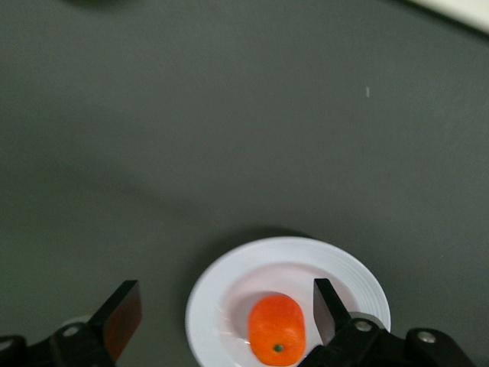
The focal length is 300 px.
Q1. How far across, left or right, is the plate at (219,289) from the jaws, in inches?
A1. Roughly 0.7 inches to the left.

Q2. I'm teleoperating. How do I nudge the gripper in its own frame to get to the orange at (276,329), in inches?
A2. Move the gripper 1.5 inches to the right, 3.4 inches down and 4.4 inches forward.

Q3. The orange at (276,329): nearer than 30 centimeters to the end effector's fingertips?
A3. yes

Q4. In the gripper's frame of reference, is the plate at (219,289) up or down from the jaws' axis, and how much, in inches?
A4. For the arm to point straight at the plate at (219,289), its up/down shift in the gripper's frame is 2.3 inches down.

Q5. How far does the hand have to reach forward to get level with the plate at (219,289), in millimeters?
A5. Estimated 141 millimeters.

